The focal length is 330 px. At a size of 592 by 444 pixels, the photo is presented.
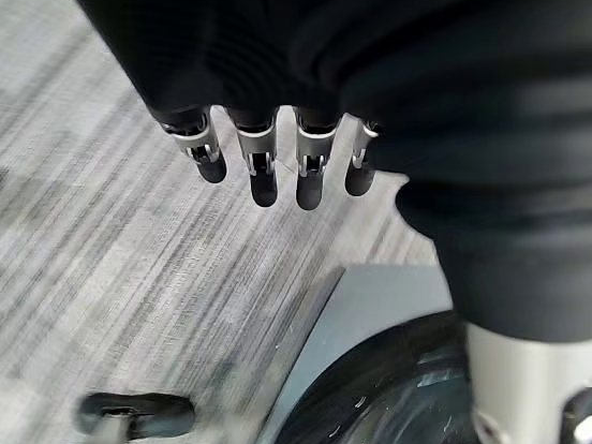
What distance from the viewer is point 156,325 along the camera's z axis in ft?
1.750

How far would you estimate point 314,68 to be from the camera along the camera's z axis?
0.068m

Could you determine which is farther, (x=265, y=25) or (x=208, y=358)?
(x=208, y=358)

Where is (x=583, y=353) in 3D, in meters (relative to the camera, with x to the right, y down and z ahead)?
(0.058, 0.026, 0.065)

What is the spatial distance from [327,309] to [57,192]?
0.453m

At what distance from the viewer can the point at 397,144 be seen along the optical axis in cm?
6.8

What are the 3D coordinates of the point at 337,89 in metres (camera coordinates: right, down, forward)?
(0.008, -0.027, 0.071)

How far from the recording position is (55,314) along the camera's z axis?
0.494 metres

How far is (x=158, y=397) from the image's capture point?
51.9 centimetres

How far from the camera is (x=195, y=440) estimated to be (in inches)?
21.41

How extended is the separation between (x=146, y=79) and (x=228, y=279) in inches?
20.41

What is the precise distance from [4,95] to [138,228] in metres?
0.252

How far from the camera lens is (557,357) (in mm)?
69

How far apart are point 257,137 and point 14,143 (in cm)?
52.1

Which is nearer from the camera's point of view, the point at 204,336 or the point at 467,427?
the point at 467,427

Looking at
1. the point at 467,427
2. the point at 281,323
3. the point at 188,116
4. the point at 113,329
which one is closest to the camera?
the point at 188,116

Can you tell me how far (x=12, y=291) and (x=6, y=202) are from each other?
0.418ft

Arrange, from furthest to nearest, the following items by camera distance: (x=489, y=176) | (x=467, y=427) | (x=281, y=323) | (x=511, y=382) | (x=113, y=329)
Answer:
(x=281, y=323)
(x=113, y=329)
(x=467, y=427)
(x=511, y=382)
(x=489, y=176)

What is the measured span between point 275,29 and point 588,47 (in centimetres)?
4.6

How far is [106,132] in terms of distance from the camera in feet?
1.735

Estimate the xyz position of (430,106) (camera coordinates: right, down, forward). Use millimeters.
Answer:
(22, -19, 57)

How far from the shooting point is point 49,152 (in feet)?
1.656

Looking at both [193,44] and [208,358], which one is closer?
[193,44]
